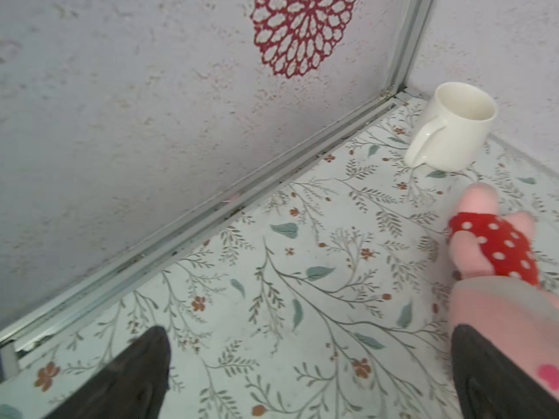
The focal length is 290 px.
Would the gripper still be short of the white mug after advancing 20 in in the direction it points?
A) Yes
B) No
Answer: B)
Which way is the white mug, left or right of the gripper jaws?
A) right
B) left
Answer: A)
